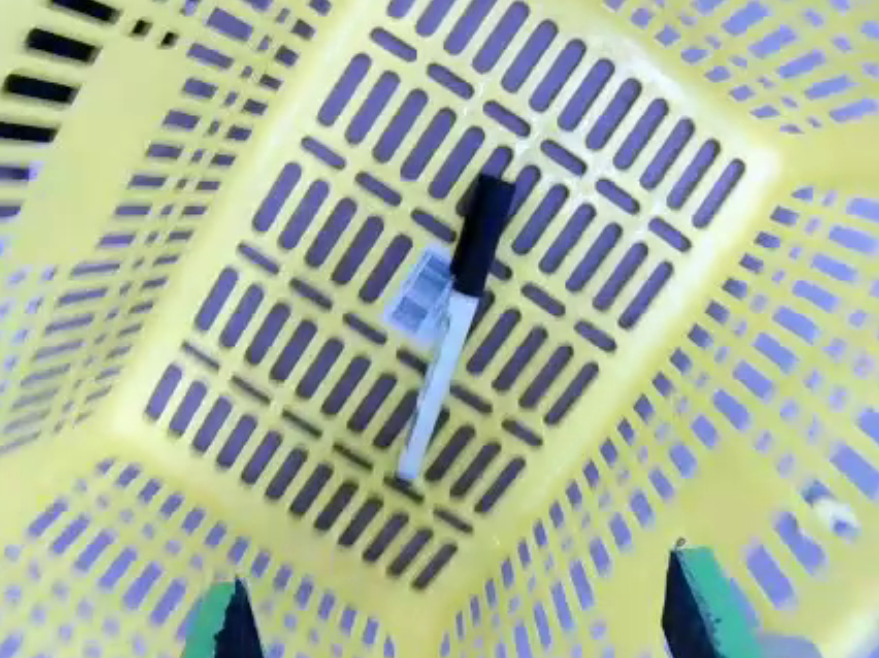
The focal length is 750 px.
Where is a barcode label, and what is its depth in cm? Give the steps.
Position in the image: (413, 314)
Edge pixels: (408, 334), (432, 249)
Size in pixels = sqrt((432 - 408)**2 + (334 - 249)**2) = 88 px
Physical size ~ 3.7 cm
Distance = focal length * physical size / size in pixels = 750 * 3.7 / 88 = 31.5 cm
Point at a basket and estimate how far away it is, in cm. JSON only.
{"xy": [108, 347], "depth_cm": 29.4}
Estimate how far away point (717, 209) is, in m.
0.294
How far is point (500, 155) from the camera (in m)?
0.297
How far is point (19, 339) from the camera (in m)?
0.226
